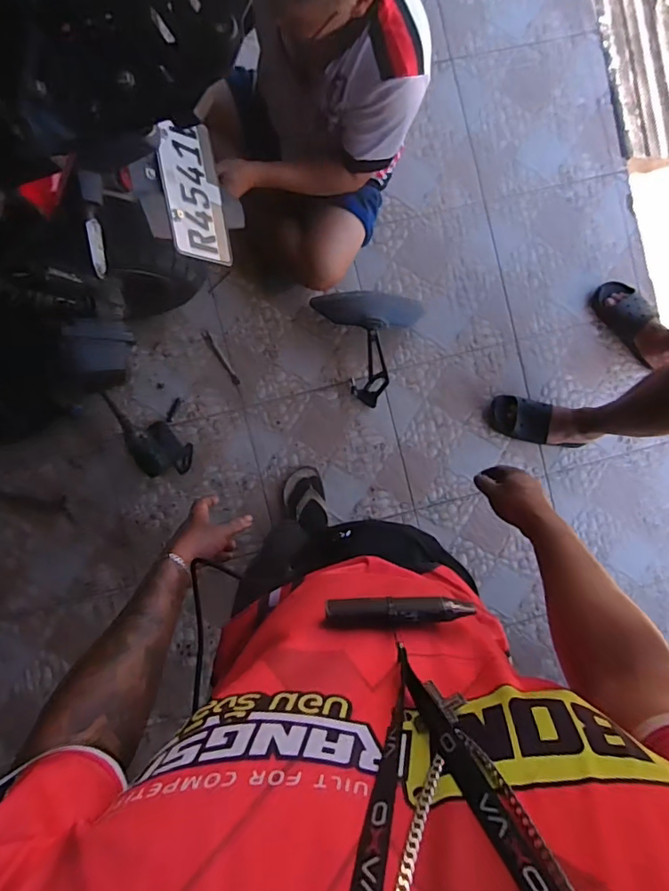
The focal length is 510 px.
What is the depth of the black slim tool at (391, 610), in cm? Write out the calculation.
Edge pixels: (324, 612), (476, 612)
Physical size across the view ~ 12.0 cm
Size in pixels = 476 - 324 = 152 px
Distance = focal length * physical size / size in pixels = 510 * 12.0 / 152 = 40.3 cm
